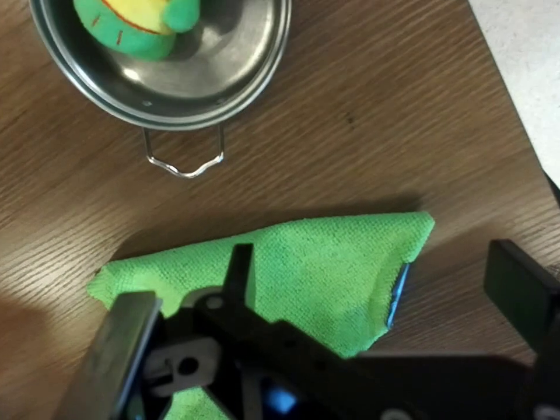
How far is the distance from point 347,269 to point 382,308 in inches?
1.19

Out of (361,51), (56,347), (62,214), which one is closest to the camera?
(361,51)

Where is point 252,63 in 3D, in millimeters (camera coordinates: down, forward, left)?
(-67, 196, 12)

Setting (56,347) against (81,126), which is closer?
(81,126)

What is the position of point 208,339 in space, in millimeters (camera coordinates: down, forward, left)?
(32, 108, 18)

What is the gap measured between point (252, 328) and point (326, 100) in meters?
0.136

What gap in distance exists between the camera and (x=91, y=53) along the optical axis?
190 mm

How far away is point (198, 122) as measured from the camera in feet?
0.606

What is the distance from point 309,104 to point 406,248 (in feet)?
0.290

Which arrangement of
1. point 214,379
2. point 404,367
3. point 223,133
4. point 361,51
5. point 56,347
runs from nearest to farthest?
point 404,367 < point 214,379 < point 361,51 < point 223,133 < point 56,347

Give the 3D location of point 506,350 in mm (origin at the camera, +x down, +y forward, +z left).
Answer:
(88, 260, -141)

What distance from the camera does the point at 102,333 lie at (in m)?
0.102

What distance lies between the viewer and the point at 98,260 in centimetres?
25.4

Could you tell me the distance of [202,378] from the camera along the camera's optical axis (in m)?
0.116

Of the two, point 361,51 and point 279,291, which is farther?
point 279,291

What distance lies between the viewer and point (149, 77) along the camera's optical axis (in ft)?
0.668

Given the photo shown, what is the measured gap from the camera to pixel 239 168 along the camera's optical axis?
0.730ft

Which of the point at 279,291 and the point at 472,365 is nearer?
the point at 472,365

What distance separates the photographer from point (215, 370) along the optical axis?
116mm

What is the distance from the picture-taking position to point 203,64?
20.0 cm

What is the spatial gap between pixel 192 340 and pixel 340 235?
0.126m

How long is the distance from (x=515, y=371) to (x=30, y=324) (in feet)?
0.925

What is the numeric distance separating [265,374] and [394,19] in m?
0.163
